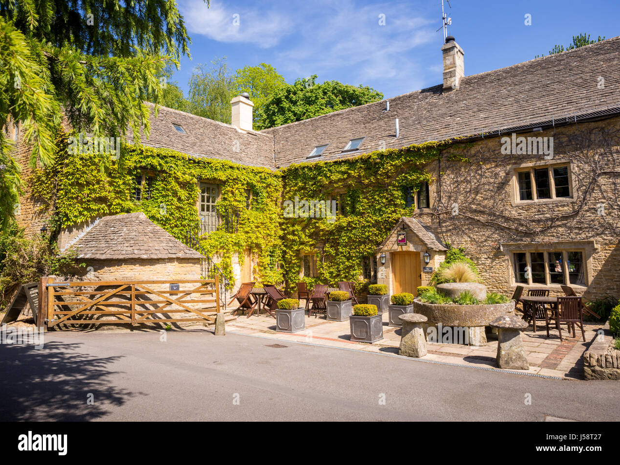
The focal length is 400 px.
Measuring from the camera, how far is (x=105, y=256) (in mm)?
11839

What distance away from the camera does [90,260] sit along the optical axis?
12292 mm

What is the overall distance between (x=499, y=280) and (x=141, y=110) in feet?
43.2

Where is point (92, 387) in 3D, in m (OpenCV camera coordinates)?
(-3.32, 2.37, 6.05)

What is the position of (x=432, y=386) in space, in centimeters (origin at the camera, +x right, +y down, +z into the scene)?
(193, 243, 624)

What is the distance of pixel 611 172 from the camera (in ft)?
40.6

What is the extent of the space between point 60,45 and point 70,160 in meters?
9.26

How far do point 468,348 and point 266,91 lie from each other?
1315 inches

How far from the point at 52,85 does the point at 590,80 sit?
53.7 ft

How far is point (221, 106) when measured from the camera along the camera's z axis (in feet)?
109

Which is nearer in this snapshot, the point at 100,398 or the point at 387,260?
the point at 100,398

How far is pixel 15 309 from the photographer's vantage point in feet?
40.0

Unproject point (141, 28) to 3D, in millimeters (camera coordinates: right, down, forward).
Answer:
(-2373, -2868, 5580)

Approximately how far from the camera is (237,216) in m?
17.9

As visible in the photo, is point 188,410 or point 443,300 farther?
point 443,300

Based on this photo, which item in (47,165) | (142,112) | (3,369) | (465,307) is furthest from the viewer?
(465,307)

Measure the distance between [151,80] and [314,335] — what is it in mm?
7888

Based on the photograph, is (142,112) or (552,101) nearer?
(142,112)

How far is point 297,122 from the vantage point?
914 inches

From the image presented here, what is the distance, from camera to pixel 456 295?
949 centimetres

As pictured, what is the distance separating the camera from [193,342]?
10.0m

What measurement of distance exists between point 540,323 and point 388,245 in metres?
5.76

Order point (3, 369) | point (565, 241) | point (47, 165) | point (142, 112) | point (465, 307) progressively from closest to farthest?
1. point (47, 165)
2. point (142, 112)
3. point (3, 369)
4. point (465, 307)
5. point (565, 241)
